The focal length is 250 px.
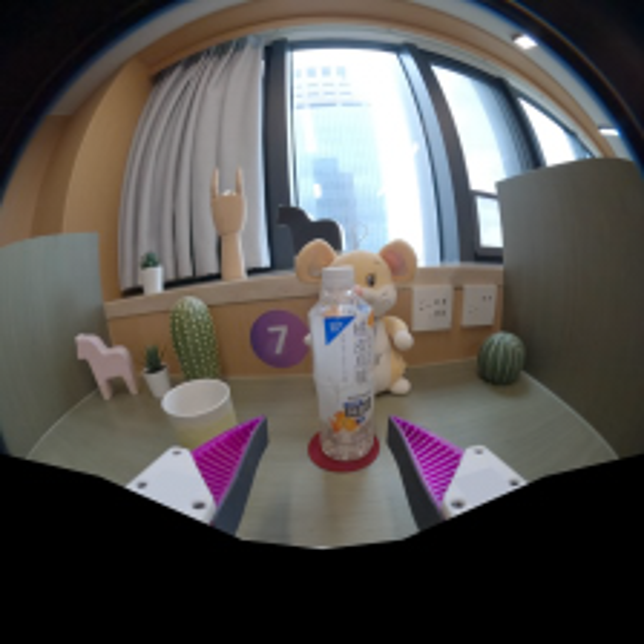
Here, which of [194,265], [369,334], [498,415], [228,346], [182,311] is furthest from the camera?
[194,265]

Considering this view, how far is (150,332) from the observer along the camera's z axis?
49.4 cm

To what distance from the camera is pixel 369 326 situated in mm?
234

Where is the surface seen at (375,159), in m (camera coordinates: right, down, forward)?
(0.243, -0.750, 0.975)

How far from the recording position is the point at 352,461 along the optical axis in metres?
0.263

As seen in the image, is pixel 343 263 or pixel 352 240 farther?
pixel 352 240

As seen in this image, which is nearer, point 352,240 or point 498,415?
point 498,415

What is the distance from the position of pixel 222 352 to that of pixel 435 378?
1.418ft

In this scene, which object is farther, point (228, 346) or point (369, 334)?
point (228, 346)

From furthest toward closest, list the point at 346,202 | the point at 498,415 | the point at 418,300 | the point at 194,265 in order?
the point at 346,202
the point at 194,265
the point at 418,300
the point at 498,415

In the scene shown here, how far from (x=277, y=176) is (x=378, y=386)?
864mm

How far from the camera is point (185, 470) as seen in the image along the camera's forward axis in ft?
0.257

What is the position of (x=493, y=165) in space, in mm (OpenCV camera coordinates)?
(906, -829, 890)

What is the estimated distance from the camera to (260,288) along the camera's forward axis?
461 millimetres

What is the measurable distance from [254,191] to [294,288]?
19.86 inches

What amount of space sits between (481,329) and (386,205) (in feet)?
2.557

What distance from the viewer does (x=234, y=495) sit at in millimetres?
78

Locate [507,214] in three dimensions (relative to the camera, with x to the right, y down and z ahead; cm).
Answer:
(38.7, -22.4, 38.1)

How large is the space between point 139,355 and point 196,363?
0.258 metres

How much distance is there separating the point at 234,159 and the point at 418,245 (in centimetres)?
87.1

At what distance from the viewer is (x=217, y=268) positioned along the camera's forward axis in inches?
29.29

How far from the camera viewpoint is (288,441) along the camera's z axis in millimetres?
312

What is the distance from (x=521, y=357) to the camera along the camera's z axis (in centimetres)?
33.8
